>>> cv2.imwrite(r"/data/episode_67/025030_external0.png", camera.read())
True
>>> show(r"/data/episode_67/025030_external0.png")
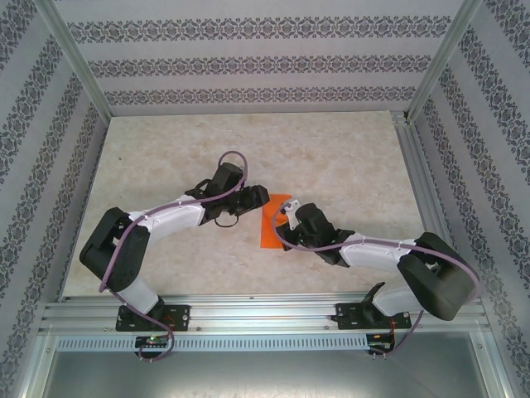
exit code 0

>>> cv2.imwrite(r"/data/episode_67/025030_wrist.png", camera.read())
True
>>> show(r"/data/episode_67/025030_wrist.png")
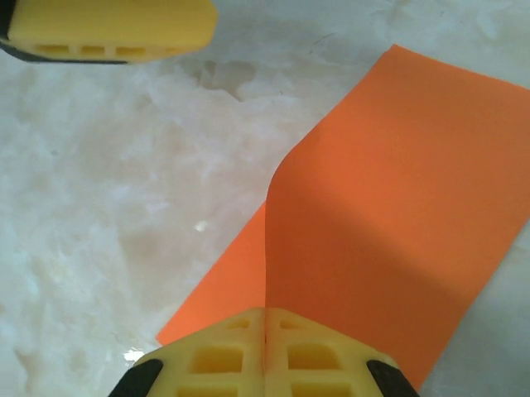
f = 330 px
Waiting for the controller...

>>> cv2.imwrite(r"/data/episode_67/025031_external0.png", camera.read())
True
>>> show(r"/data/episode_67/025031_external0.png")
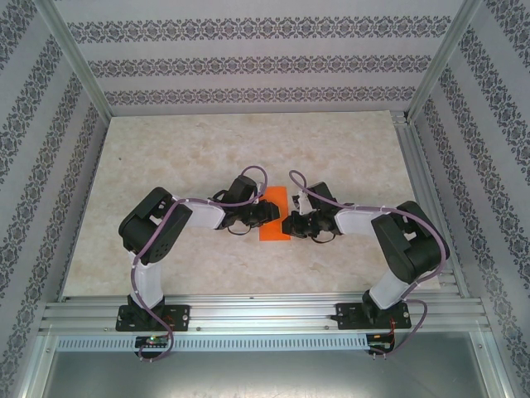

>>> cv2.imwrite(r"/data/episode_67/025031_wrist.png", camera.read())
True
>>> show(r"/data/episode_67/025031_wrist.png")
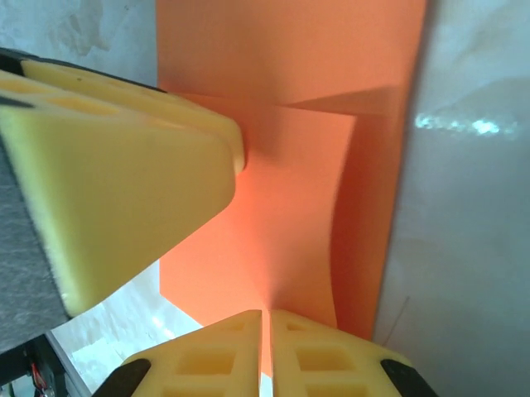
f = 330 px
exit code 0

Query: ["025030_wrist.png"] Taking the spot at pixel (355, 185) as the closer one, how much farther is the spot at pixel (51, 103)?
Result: 0.083 meters
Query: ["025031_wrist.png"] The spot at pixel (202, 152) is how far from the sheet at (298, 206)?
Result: 0.033 meters
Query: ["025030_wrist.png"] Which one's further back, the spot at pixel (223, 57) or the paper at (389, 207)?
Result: the spot at pixel (223, 57)
